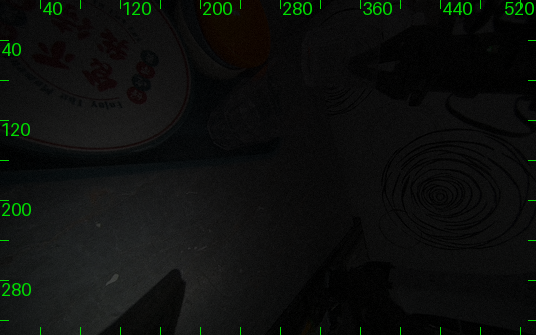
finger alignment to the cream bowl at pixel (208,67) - 0.075m left, 0.090m up
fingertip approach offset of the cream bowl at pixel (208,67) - 0.226m
